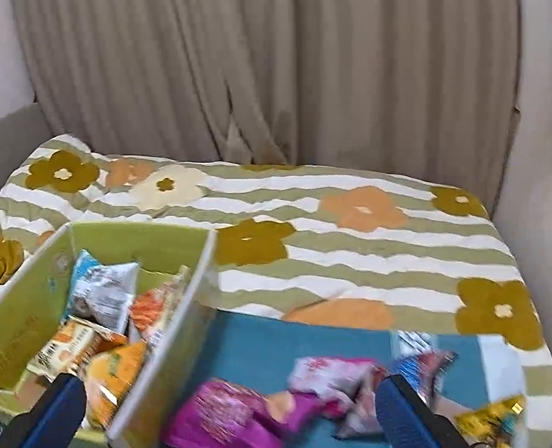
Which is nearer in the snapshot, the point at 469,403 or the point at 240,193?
the point at 469,403

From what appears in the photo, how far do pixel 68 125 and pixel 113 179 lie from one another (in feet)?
1.75

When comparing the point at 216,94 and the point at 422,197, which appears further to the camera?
the point at 216,94

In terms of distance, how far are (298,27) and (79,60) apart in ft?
3.14

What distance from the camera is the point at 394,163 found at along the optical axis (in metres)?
1.41

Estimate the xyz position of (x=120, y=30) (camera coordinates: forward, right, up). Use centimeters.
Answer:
(121.4, -61.9, 86.9)

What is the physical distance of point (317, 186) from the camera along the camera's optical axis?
119.2 cm

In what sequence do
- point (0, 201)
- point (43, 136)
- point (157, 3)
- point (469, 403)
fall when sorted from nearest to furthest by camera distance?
point (469, 403)
point (0, 201)
point (157, 3)
point (43, 136)

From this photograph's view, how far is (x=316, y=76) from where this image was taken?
126.0 centimetres

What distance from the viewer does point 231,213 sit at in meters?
1.09

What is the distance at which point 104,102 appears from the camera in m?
1.41

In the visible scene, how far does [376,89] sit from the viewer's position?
121.7 cm

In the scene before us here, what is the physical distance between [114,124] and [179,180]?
59.7 cm

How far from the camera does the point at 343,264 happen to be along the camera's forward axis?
87.3cm

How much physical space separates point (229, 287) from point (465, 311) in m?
0.57

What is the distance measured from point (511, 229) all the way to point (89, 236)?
1.36 metres

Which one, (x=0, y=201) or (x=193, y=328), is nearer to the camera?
(x=193, y=328)

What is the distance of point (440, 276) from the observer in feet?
2.69

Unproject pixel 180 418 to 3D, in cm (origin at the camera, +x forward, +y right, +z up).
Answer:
(28.6, -9.0, -18.7)

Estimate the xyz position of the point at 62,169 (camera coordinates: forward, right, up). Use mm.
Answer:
(1168, -826, 246)

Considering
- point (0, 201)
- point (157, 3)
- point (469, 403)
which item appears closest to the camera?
point (469, 403)

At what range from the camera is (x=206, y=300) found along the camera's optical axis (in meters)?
0.41

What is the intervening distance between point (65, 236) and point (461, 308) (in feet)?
2.71
